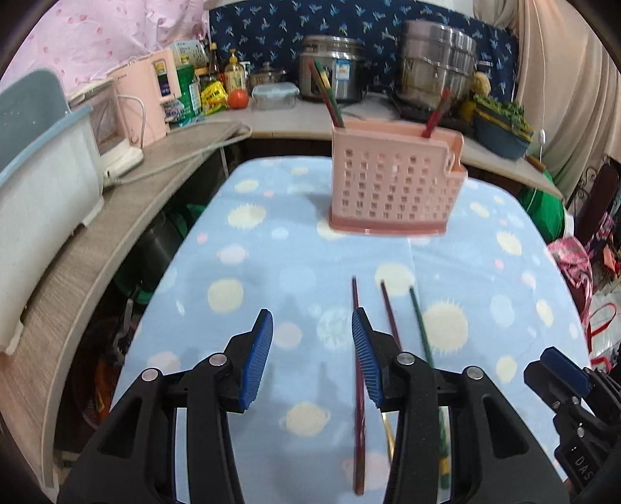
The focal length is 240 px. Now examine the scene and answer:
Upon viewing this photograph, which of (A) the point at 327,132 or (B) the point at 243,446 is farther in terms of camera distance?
(A) the point at 327,132

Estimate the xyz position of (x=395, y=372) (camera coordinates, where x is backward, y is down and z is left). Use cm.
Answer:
(-7.2, 4.2, -2.9)

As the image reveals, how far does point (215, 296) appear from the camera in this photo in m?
0.263

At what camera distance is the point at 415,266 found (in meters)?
0.288

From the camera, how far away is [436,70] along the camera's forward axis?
47.3 centimetres

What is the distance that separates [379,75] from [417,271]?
1.012 meters

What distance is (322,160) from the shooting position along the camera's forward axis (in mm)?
488

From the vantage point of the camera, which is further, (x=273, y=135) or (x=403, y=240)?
(x=273, y=135)

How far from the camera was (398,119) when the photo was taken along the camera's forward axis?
0.632m

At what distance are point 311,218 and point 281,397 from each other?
0.248 metres

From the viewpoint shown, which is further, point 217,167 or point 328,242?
point 217,167

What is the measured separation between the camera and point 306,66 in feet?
2.056

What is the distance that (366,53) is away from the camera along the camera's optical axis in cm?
75.0

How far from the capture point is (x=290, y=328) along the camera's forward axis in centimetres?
23.8

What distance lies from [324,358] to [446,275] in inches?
7.38

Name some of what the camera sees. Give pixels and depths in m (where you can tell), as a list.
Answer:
- pink perforated utensil basket (394, 182): 0.270 m
- rice cooker (335, 67): 0.603 m
- pink kettle (149, 97): 0.390 m
- counter (294, 116): 0.606 m
- blue dotted tablecloth (272, 248): 0.314 m
- blue-lidded bin (38, 171)

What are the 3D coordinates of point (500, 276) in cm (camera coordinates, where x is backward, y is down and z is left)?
(-26.7, 3.6, -27.5)

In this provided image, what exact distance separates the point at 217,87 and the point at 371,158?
2.606ft
